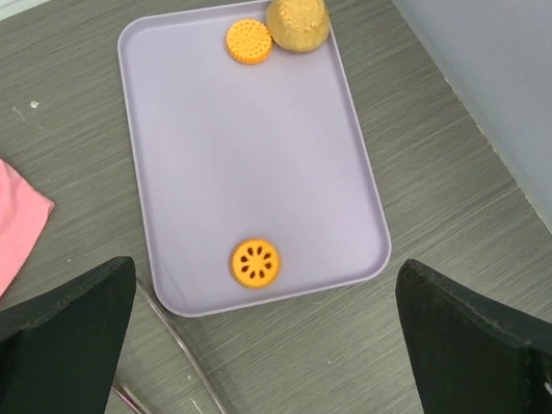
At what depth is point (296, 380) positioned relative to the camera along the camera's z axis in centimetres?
39.8

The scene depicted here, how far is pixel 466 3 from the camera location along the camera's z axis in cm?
43.2

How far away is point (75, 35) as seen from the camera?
0.468 meters

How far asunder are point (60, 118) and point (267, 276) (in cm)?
25.8

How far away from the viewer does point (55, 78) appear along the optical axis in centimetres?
45.5

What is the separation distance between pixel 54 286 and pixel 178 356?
0.130 meters

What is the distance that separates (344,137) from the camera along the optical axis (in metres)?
0.457

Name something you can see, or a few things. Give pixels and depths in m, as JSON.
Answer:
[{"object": "orange biscuit", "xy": [250, 42], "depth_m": 0.465}, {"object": "tan muffin", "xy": [298, 17], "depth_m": 0.447}, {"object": "orange slotted cookie", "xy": [255, 263], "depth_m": 0.410}, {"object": "lavender tray", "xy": [252, 158], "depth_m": 0.444}]

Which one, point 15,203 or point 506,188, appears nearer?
point 15,203

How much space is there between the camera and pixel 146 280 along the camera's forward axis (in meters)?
0.411

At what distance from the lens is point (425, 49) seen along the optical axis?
0.495m

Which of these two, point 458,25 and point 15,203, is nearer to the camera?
point 15,203

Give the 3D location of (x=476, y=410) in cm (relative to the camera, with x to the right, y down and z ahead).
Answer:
(4.1, 4.2, 9.2)

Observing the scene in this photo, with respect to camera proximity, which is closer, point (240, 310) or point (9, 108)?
point (240, 310)

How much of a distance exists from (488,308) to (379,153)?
37.3 centimetres

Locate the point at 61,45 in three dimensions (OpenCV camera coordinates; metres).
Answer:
(-0.223, -0.168, 0.464)

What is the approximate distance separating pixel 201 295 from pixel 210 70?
0.229 metres

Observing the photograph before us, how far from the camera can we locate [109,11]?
477 millimetres
